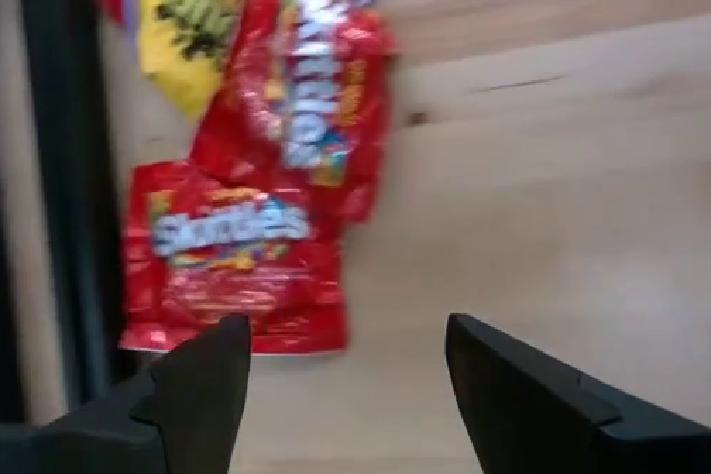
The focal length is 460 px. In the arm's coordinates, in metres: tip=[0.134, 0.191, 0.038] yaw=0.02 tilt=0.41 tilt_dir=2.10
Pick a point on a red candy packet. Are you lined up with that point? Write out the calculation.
Red candy packet: pixel (233, 268)
Where the gripper would land: (371, 314)
Offset right in the picture ≈ -0.045 m
Offset up in the picture ≈ 0.016 m
Picture right, in the arm's axes = (cos(yaw), sin(yaw)) = (cos(0.02), sin(0.02)) = (1.000, 0.020)
Picture up, in the arm's axes = (-sin(yaw), cos(yaw)) = (-0.020, 1.000)
Move = offset right × picture right + offset up × picture up = -0.045 × (1.000, 0.020) + 0.016 × (-0.020, 1.000) = (-0.045, 0.015) m
Goal = tip + move = (0.134, 0.191) + (-0.045, 0.015) = (0.089, 0.206) m
Length of the move = √((-0.045)² + 0.015²) = 0.047 m
Lined up (within 0.02 m)? 0.047 ≥ 0.02, so no
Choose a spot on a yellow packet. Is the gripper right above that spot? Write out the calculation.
Yellow packet: pixel (189, 41)
Where the gripper would land: (371, 314)
Offset right in the picture ≈ -0.056 m
Offset up in the picture ≈ 0.089 m
Picture right, in the arm's axes = (cos(yaw), sin(yaw)) = (cos(0.02), sin(0.02)) = (1.000, 0.020)
Picture up, in the arm's axes = (-sin(yaw), cos(yaw)) = (-0.020, 1.000)
Move = offset right × picture right + offset up × picture up = -0.056 × (1.000, 0.020) + 0.089 × (-0.020, 1.000) = (-0.058, 0.088) m
Goal = tip + move = (0.134, 0.191) + (-0.058, 0.088) = (0.076, 0.279) m
Length of the move = √((-0.058)² + 0.088²) = 0.105 m
Lined up (within 0.02 m)? 0.105 ≥ 0.02, so no
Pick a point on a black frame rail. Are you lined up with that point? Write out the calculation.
Black frame rail: pixel (69, 198)
Where the gripper would land: (371, 314)
Offset right in the picture ≈ -0.109 m
Offset up in the picture ≈ 0.041 m
Picture right, in the arm's axes = (cos(yaw), sin(yaw)) = (cos(0.02), sin(0.02)) = (1.000, 0.020)
Picture up, in the arm's axes = (-sin(yaw), cos(yaw)) = (-0.020, 1.000)
Move = offset right × picture right + offset up × picture up = -0.109 × (1.000, 0.020) + 0.041 × (-0.020, 1.000) = (-0.110, 0.039) m
Goal = tip + move = (0.134, 0.191) + (-0.110, 0.039) = (0.024, 0.230) m
Length of the move = √((-0.110)² + 0.039²) = 0.117 m
Lined up (within 0.02 m)? 0.117 ≥ 0.02, so no
